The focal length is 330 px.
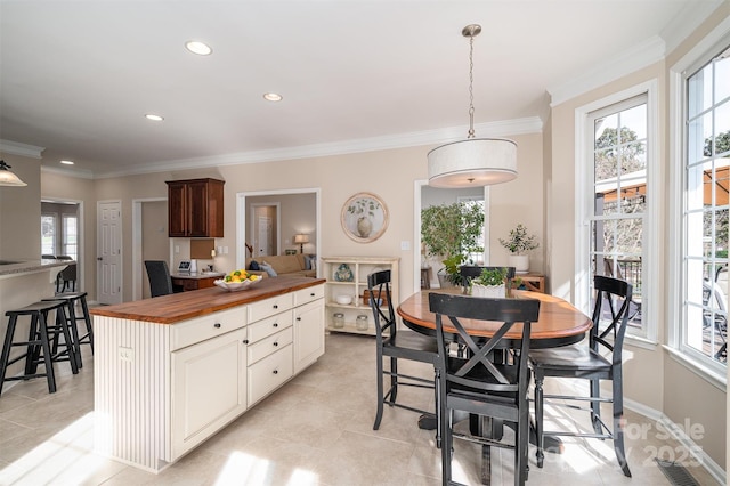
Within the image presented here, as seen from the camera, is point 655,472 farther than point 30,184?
No

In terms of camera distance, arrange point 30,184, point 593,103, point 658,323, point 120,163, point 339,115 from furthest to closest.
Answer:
point 120,163 → point 30,184 → point 339,115 → point 593,103 → point 658,323

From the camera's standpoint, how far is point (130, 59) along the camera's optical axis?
2.46 meters

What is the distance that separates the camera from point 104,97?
10.2 ft

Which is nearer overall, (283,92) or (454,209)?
(283,92)

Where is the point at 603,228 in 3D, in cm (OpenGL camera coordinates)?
(201, 12, -274)

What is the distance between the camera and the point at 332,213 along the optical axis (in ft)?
15.4

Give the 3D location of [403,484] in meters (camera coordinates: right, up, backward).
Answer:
(0.20, -1.27, -1.72)

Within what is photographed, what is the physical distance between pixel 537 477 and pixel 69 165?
7.86m

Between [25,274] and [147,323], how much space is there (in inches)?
88.5

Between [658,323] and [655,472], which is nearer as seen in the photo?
[655,472]

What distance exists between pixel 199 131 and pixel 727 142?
4.78 metres

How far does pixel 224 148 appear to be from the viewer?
4.89 metres

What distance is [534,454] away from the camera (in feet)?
6.43

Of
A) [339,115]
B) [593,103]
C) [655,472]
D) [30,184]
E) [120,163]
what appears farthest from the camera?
[120,163]

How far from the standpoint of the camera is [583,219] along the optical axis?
2.85 metres

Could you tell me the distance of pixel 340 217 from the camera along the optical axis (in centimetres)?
465

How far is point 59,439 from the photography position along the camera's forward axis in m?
2.07

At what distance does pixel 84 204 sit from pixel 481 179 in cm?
741

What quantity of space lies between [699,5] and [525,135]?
187 cm

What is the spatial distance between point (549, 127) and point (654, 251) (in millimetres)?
1572

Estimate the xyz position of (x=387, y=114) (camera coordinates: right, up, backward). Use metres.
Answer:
(0.24, 1.40, -3.56)

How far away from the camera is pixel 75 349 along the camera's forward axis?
10.4ft
